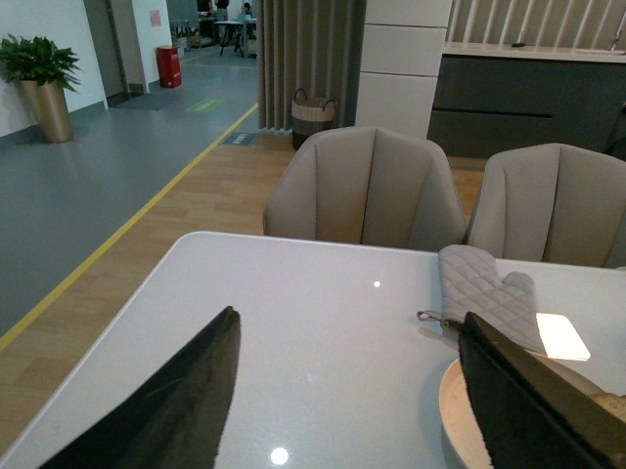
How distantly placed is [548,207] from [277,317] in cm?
67.2

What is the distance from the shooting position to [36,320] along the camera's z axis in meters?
1.576

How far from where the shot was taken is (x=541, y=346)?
524 millimetres

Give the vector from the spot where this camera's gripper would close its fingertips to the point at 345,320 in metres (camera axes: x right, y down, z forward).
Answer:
(0.043, 0.105, 0.508)

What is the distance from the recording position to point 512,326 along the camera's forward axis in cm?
55.5

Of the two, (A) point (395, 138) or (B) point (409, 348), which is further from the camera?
(A) point (395, 138)

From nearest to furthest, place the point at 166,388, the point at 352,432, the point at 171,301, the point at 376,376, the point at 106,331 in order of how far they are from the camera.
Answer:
the point at 166,388 → the point at 352,432 → the point at 376,376 → the point at 106,331 → the point at 171,301

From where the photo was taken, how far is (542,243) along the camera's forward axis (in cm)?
90.3

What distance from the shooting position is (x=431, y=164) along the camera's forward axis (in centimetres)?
86.6

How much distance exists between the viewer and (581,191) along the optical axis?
0.857 m

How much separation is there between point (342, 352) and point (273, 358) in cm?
9.8

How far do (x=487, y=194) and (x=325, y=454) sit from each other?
652mm

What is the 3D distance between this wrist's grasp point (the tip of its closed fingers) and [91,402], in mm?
493

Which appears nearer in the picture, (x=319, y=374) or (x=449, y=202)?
(x=319, y=374)

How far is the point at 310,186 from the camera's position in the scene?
37.32 inches

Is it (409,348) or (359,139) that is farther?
(359,139)

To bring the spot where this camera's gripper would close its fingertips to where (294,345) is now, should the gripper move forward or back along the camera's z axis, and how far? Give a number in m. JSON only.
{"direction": "forward", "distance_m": 0.460}

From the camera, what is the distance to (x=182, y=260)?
0.742m

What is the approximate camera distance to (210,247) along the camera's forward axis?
78.7 centimetres

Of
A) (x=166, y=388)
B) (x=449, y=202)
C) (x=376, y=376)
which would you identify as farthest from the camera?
(x=449, y=202)

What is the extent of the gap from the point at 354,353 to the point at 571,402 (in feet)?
1.644

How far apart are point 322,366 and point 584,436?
1.606ft

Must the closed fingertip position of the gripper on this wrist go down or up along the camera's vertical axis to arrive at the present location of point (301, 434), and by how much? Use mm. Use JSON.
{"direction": "down", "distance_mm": 201}

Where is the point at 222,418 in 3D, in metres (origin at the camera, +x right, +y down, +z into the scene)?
(-0.021, 0.041, 0.089)

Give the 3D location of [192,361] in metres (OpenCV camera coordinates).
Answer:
(-0.024, 0.024, 0.077)

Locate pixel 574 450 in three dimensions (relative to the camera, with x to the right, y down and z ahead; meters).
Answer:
(0.042, 0.033, 0.061)

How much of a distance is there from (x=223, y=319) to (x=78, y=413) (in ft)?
1.576
